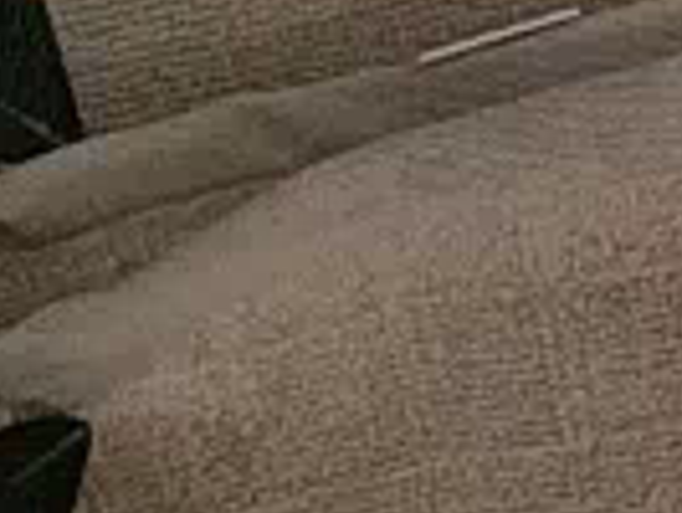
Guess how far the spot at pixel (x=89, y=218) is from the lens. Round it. approx. 22 cm
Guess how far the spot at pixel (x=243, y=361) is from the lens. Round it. approx. 21 cm
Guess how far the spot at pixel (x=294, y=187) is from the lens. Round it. approx. 21 cm
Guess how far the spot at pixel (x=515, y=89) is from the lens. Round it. approx. 21 cm
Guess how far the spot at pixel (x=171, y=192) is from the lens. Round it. approx. 22 cm
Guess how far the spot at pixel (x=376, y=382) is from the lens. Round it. approx. 21 cm
